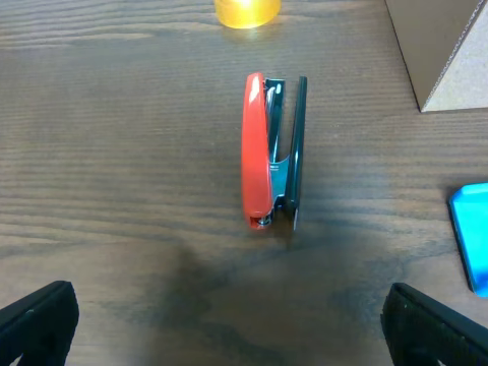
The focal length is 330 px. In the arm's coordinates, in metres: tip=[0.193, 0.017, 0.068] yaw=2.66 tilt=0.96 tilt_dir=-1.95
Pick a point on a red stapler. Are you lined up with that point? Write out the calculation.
Red stapler: pixel (270, 177)
Spot straight below the gripper: (245, 326)
Error right in the image ≈ 0.016 m
Error up in the image ≈ 0.073 m
Image right, in the arm's axes = (cos(yaw), sin(yaw)) = (cos(2.66), sin(2.66)) = (-0.886, 0.463)
Image up, in the arm's axes = (-sin(yaw), cos(yaw)) = (-0.463, -0.886)
Move = error right × image right + error up × image up = 0.016 × (-0.886, 0.463) + 0.073 × (-0.463, -0.886) = (-0.048, -0.057) m
Goal = tip + move = (0.193, 0.017) + (-0.048, -0.057) = (0.145, -0.040) m
Distance to move = √((-0.048)² + (-0.057)²) = 0.075 m
Lined up (within 0.02 m)? 0.075 ≥ 0.02, so no
